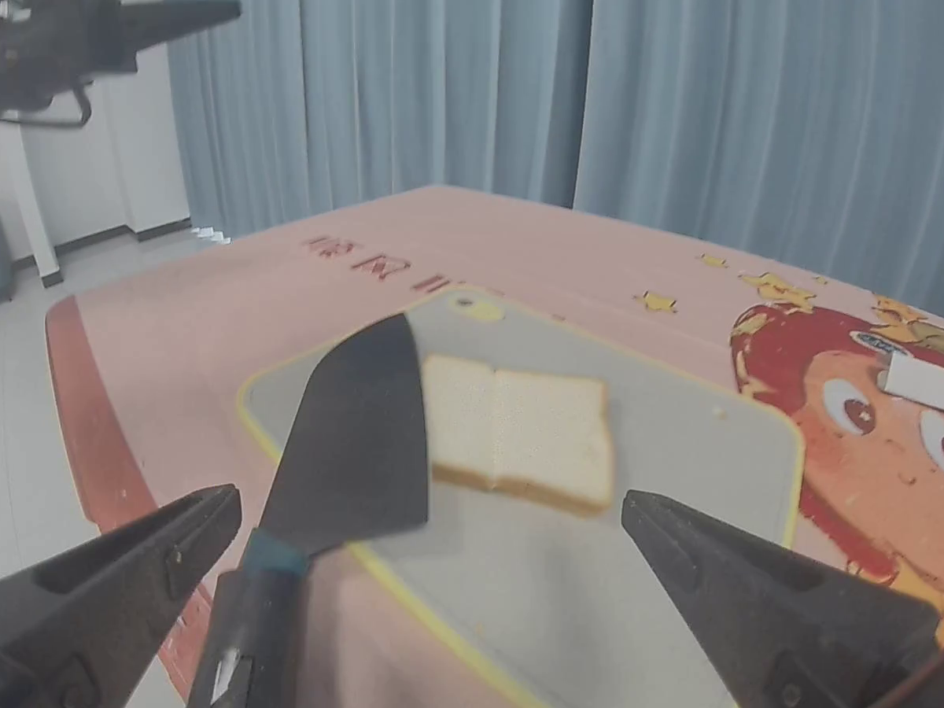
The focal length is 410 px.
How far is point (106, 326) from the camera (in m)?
0.276
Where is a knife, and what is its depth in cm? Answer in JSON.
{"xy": [353, 468], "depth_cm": 15.7}
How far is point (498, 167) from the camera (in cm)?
116.6
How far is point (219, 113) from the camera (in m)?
2.192
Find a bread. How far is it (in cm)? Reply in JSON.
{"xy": [506, 430], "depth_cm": 17.5}
